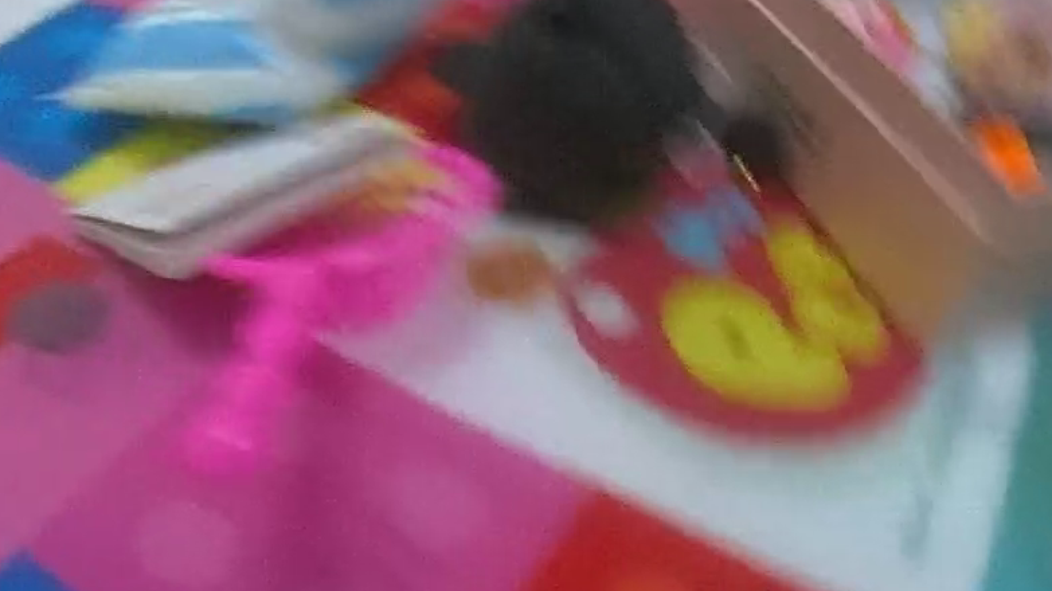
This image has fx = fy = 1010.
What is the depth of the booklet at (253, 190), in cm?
27.2
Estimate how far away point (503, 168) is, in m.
0.31
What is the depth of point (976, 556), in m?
0.24
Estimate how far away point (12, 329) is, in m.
0.25
